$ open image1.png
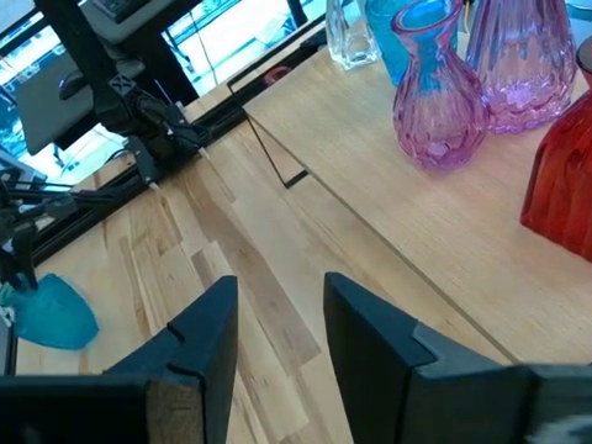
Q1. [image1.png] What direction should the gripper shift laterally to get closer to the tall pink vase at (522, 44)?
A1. Right.

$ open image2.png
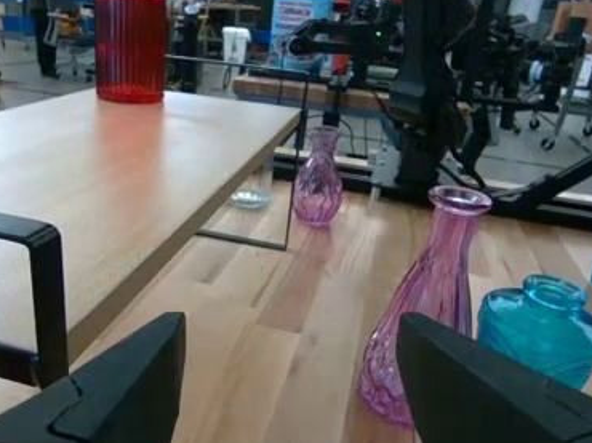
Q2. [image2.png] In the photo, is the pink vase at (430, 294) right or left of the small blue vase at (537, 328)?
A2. Left.

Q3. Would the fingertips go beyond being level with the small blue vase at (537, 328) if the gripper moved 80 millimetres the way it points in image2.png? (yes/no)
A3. No.

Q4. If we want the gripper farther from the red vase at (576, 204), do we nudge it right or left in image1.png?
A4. Left.

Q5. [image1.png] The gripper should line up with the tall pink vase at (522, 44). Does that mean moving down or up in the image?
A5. Up.

